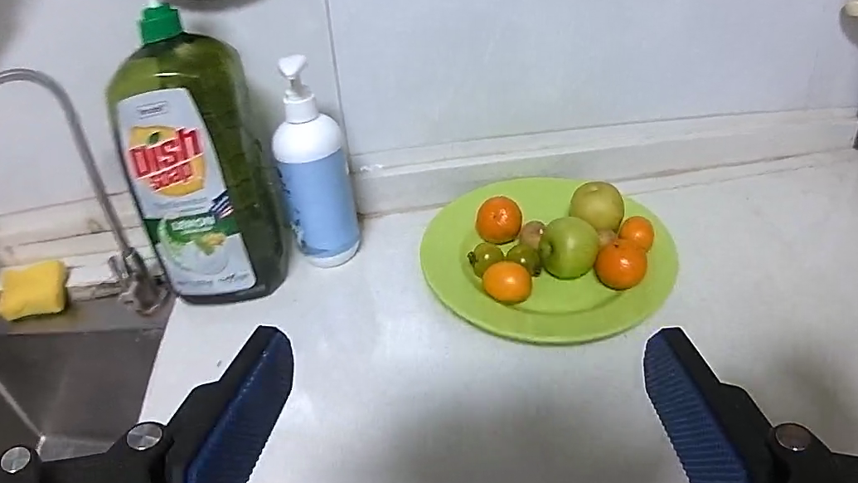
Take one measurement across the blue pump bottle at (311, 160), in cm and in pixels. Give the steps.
Real size ~ 5.8 cm
Endpoints: (276, 167), (345, 154)
Size in pixels = sqrt((345 - 276)**2 + (167 - 154)**2) = 70 px
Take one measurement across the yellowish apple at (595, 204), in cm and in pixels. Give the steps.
Real size ~ 5.0 cm
Endpoints: (578, 188), (619, 226)
Size in pixels = sqrt((619 - 578)**2 + (226 - 188)**2) = 56 px
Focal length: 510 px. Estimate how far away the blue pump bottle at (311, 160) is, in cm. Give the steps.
Depth = focal length * real size / size in pixels = 510 * 5.8 / 70 = 42.3 cm
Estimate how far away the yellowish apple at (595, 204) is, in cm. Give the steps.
Depth = focal length * real size / size in pixels = 510 * 5.0 / 56 = 45.5 cm
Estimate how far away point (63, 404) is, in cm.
30.6
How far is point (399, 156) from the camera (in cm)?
50.6
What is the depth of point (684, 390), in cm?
9.1
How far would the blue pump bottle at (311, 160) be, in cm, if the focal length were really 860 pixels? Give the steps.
Depth = focal length * real size / size in pixels = 860 * 5.8 / 70 = 71.3 cm
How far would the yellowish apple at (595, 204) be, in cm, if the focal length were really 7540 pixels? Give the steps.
Depth = focal length * real size / size in pixels = 7540 * 5.0 / 56 = 673.2 cm
